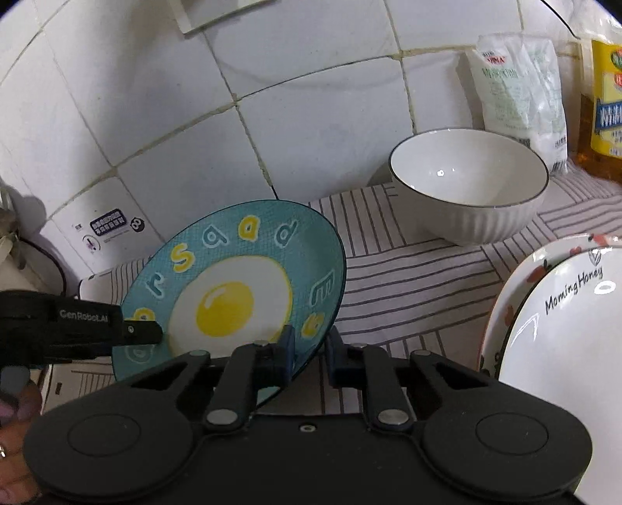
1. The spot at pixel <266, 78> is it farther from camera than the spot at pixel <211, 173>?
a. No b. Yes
a
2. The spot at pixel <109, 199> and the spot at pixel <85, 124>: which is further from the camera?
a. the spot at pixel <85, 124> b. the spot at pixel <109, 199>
b
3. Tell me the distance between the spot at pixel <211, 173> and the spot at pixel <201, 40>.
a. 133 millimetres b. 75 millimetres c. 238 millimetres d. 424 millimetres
a
